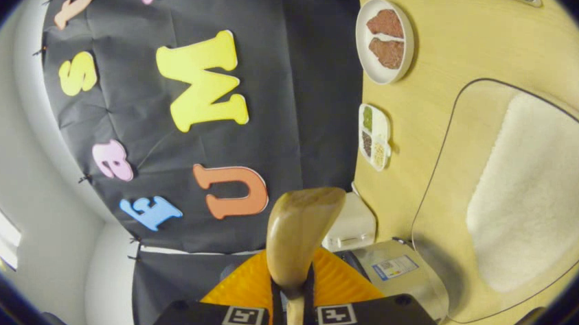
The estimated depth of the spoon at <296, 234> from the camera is 89 millimeters.
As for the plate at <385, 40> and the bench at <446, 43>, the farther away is the plate.
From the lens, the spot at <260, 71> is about 620 millimeters away.
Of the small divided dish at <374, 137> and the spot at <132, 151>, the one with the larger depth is the spot at <132, 151>.
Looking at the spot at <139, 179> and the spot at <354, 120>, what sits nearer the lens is the spot at <354, 120>.
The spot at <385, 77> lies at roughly 388 millimeters from the camera.
